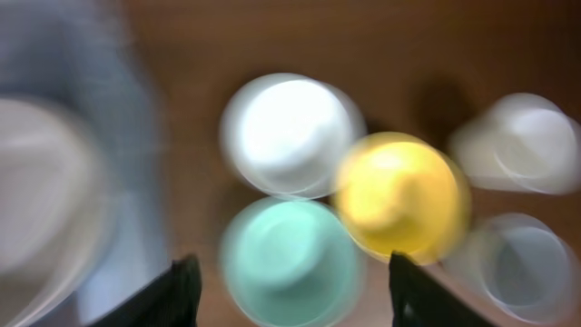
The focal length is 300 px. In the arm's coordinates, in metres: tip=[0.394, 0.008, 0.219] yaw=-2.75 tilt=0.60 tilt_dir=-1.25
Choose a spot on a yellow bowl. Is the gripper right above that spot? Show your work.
Yellow bowl: pixel (402, 204)
Where the gripper would land: (278, 230)
Offset right in the picture ~ 0.138 m
Offset up in the picture ~ 0.028 m
Picture right, in the arm's axes = (cos(yaw), sin(yaw)) = (cos(-2.75), sin(-2.75)) = (-0.924, -0.382)
Picture up, in the arm's axes = (-sin(yaw), cos(yaw)) = (0.382, -0.924)
Move = offset right * picture right + offset up * picture up = 0.138 * (-0.924, -0.382) + 0.028 * (0.382, -0.924) = (-0.117, -0.079) m
Goal = tip + move = (0.394, 0.008) + (-0.117, -0.079) = (0.277, -0.071) m
Length of the move = sqrt((-0.117)**2 + (-0.079)**2) = 0.141 m
Lined up (within 0.02 m)? 0.141 >= 0.02, so no
